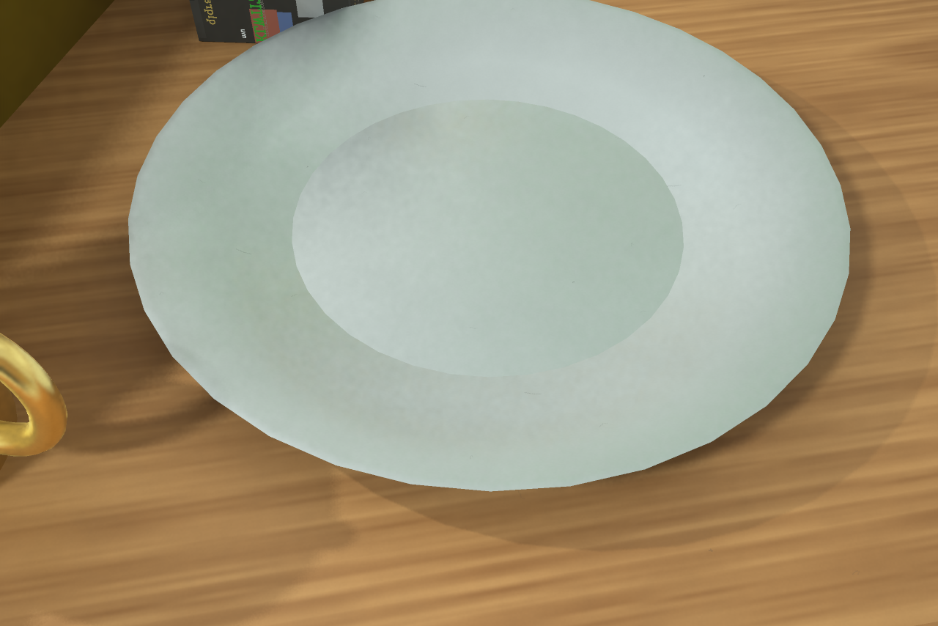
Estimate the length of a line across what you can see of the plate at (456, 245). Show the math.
True size ≈ 25.4 cm
Endpoints: (129, 245), (849, 245)
Apparent size = 849 − 129 = 720 px
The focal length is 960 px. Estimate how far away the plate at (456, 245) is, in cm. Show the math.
Depth = focal length × true size ÷ apparent size = 960 × 25.4 ÷ 720 = 33.9 cm
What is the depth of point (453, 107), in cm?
42.1
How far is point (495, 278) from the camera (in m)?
0.36
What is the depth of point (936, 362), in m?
0.34
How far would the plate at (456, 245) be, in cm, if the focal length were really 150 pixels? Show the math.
Depth = focal length × true size ÷ apparent size = 150 × 25.4 ÷ 720 = 5.3 cm
